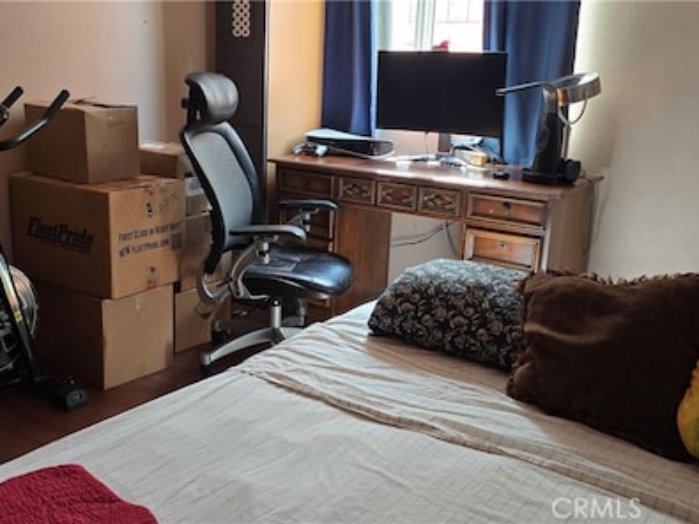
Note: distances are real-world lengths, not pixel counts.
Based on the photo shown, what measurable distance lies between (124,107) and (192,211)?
0.53 meters

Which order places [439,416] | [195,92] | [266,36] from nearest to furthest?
[439,416]
[195,92]
[266,36]

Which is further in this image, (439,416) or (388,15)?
(388,15)

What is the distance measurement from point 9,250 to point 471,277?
81.0 inches

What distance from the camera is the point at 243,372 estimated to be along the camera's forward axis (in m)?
1.86

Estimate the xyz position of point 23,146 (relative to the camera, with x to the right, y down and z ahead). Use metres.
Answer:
(-1.35, -0.48, 3.14)

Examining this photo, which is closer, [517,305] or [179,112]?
[517,305]

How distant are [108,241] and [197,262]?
0.56 meters

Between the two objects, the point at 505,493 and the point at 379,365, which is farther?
the point at 379,365

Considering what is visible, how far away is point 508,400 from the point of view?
1.79m

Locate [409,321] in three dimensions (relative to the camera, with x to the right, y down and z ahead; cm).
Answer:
(15, 15, 205)

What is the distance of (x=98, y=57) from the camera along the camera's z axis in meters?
3.38

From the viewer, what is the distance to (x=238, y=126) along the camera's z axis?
3802 mm

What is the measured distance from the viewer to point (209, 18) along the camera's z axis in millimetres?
3779

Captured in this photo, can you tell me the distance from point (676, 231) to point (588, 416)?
1.92m

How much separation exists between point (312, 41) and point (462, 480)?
296 cm

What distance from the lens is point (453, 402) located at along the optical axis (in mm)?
1764

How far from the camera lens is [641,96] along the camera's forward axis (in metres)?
3.33

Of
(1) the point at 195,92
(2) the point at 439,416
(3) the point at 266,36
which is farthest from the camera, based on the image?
(3) the point at 266,36

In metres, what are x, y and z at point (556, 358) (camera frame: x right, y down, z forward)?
(0.45, 0.21, 1.77)

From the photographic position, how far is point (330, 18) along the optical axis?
395 centimetres

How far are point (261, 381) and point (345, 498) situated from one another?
51 centimetres

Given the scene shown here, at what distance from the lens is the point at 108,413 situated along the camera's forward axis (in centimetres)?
279
